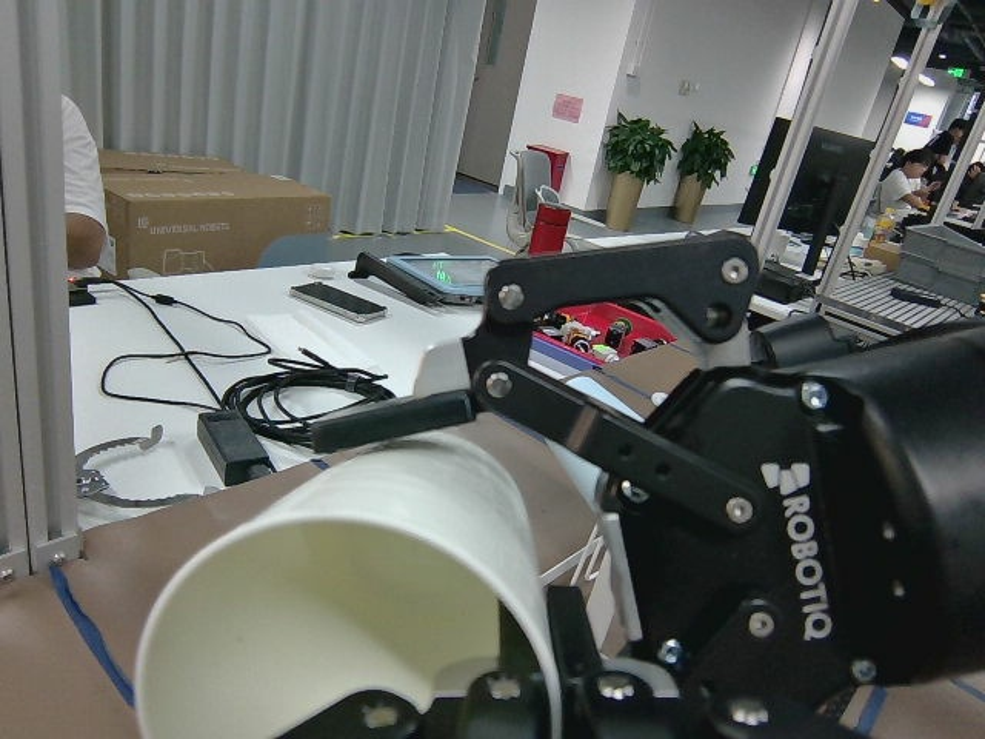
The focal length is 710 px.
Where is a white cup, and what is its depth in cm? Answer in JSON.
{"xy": [363, 584], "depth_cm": 19.7}
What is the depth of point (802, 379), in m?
0.157
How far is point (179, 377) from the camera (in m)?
0.912
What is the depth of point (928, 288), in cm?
212.5
